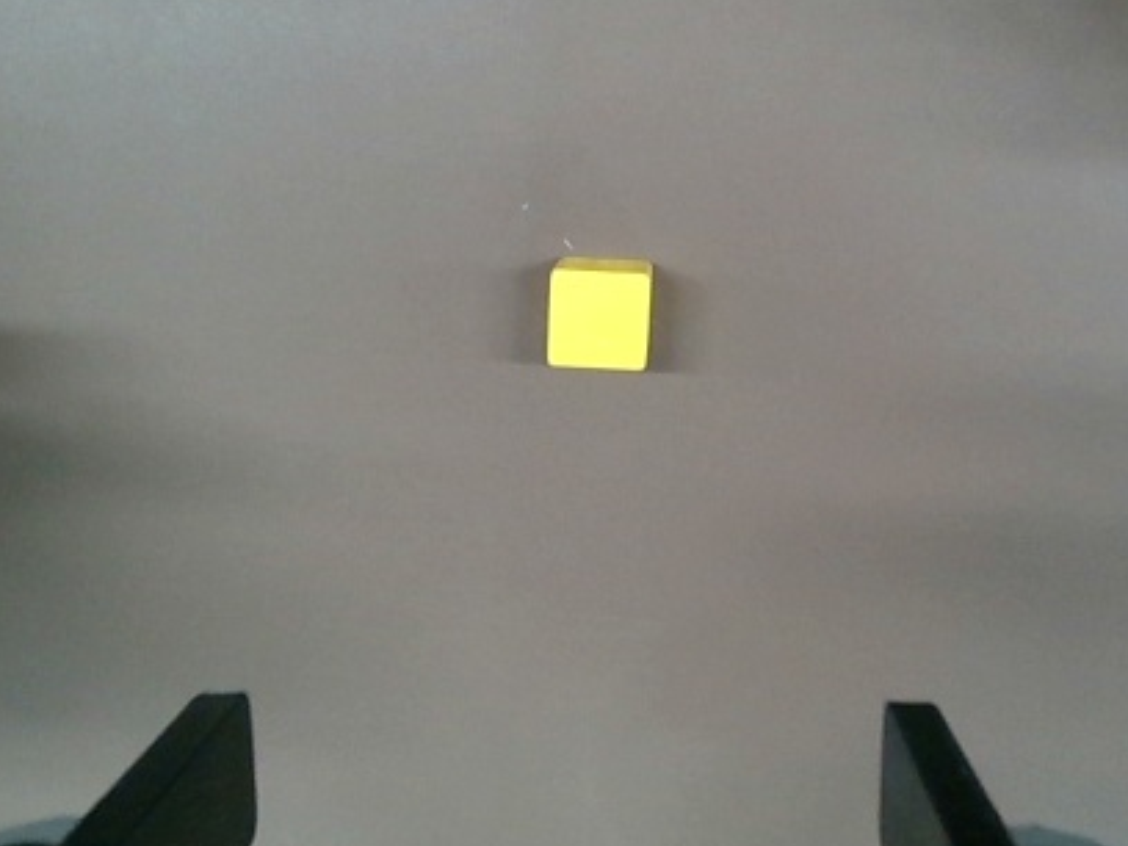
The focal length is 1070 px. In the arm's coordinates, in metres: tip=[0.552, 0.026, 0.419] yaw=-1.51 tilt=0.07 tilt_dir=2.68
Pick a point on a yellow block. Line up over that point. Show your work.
Yellow block: at (601, 299)
Where the gripper would land: (644, 328)
Error right in the picture ≈ -0.021 m
Error up in the picture ≈ 0.014 m
Picture right, in the arm's axes = (cos(yaw), sin(yaw)) = (cos(-1.51), sin(-1.51)) = (0.061, -0.998)
Picture up, in the arm's axes = (-sin(yaw), cos(yaw)) = (0.998, 0.061)
Move = error right · picture right + error up · picture up = -0.021 · (0.061, -0.998) + 0.014 · (0.998, 0.061) = (0.013, 0.022) m
Target = tip + move = (0.552, 0.026) + (0.013, 0.022) = (0.565, 0.048) m
Distance to move = √(0.013² + 0.022²) = 0.026 m
Lined up already (within 0.02 m)? 0.026 ≥ 0.02, so no
